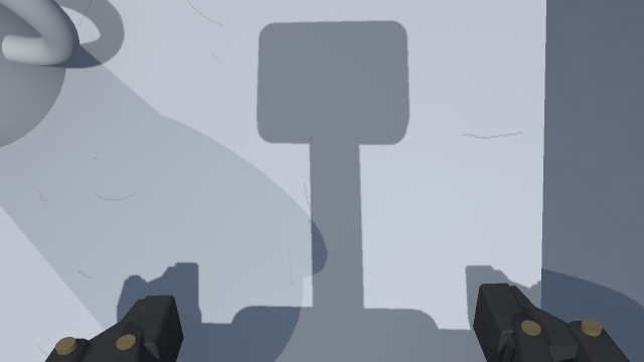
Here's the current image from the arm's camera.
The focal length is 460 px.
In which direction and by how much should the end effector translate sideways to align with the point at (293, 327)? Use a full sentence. The off-center distance of the point at (293, 327) from the gripper centerline is 0.01 m to the left.
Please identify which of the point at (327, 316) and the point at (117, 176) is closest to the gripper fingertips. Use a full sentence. Relative to the fingertips, the closer of the point at (327, 316) and the point at (117, 176) is the point at (327, 316).
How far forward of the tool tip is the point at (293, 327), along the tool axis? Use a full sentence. Along the gripper's pointing direction, the point at (293, 327) lies ahead of the fingertips by 0.01 m.
